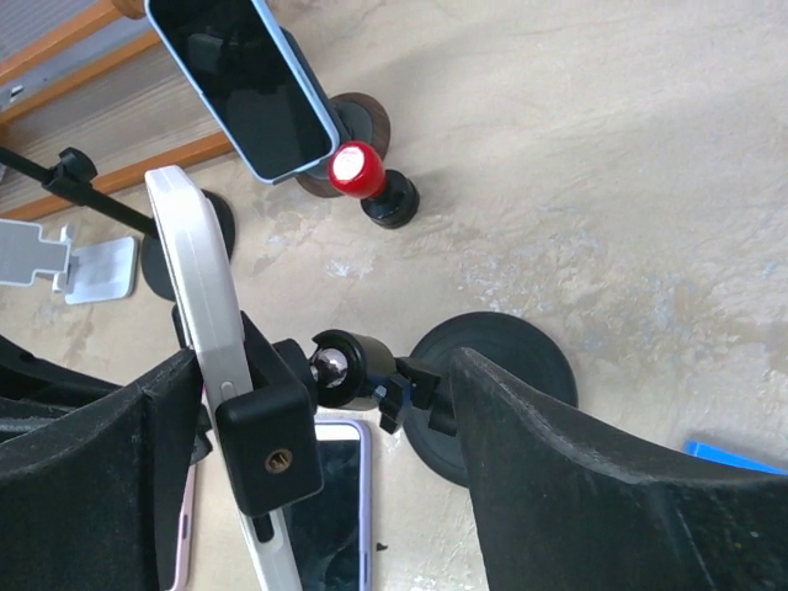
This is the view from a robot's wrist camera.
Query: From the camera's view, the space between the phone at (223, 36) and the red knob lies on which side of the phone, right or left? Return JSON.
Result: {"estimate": "right"}
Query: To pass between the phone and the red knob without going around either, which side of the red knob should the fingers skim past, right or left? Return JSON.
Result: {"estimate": "left"}
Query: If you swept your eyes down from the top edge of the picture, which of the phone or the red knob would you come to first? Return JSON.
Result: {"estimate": "the phone"}
